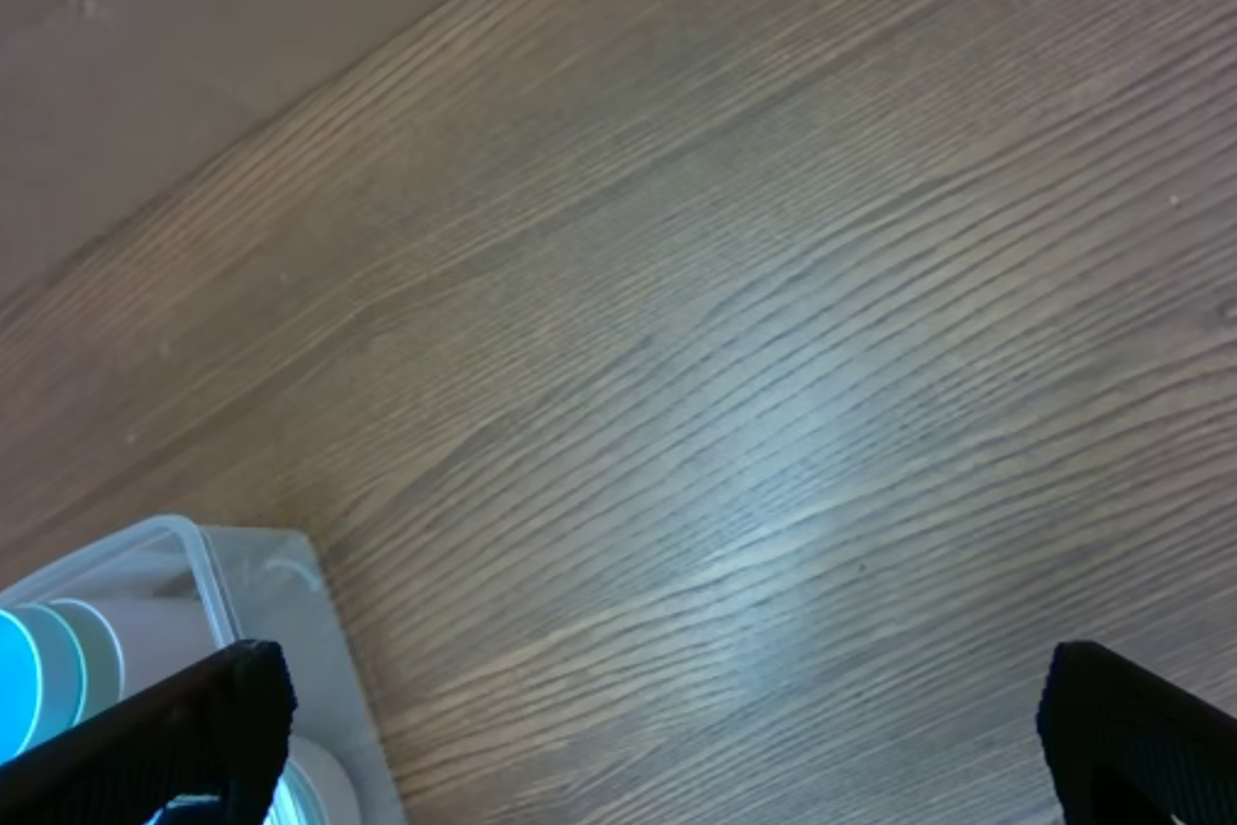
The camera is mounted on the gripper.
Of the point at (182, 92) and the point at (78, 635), the point at (182, 92) is lower.
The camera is 407 mm above the table.
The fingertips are 312 mm off the table.
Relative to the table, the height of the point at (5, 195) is 66 mm.
